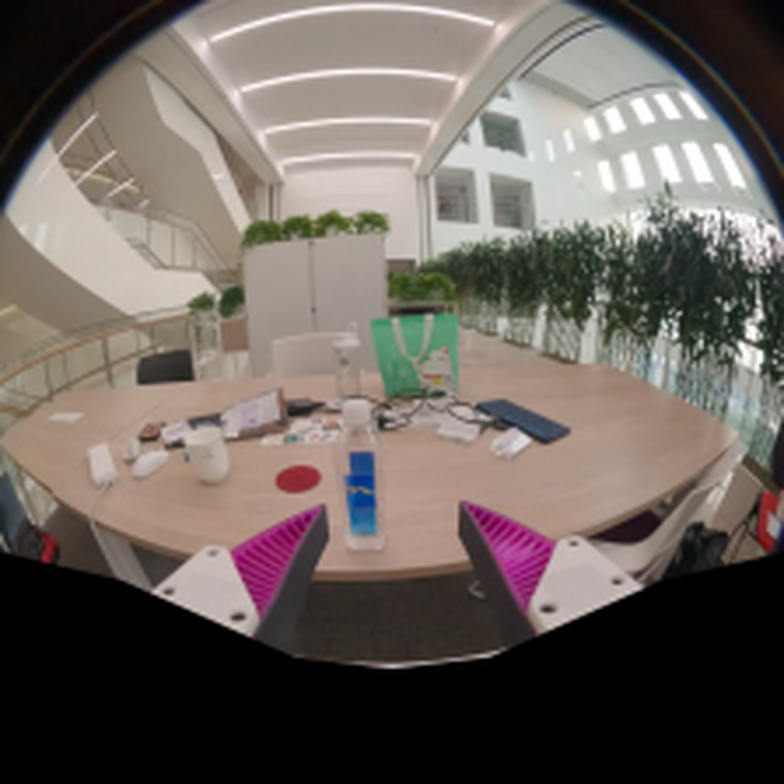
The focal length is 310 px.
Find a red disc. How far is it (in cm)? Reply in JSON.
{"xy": [299, 477], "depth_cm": 55.7}
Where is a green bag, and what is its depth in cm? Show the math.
Position in the image: (414, 351)
Opposite edges: (381, 358), (458, 353)
Span in the image = √((458 − 381)² + (358 − 353)²) = 77 px
Real span ≈ 24.3 cm
Distance = focal length × real span ÷ span in the image = 310 × 24.3 ÷ 77 = 97.8 cm
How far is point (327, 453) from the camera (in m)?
0.65
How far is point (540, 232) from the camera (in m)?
2.90
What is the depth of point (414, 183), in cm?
641.8
